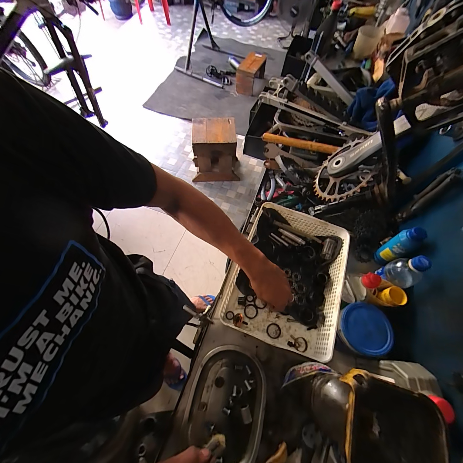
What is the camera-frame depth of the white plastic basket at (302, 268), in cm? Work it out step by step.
Edge pixels: (311, 216), (268, 344)
Real size across the line of sight ≈ 34.6 cm
Size in the image = √((311 - 268)² + (344 - 216)²) = 135 px
Focal length ≈ 210 px
Depth = focal length × real size / size in the image = 210 × 34.6 / 135 = 53.8 cm
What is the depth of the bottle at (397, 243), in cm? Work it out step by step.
Edge pixels: (374, 259), (425, 230)
Real size across the line of sight ≈ 15.0 cm
Size in the image = √((425 - 374)² + (259 - 230)²) = 59 px
Depth = focal length × real size / size in the image = 210 × 15.0 / 59 = 53.4 cm
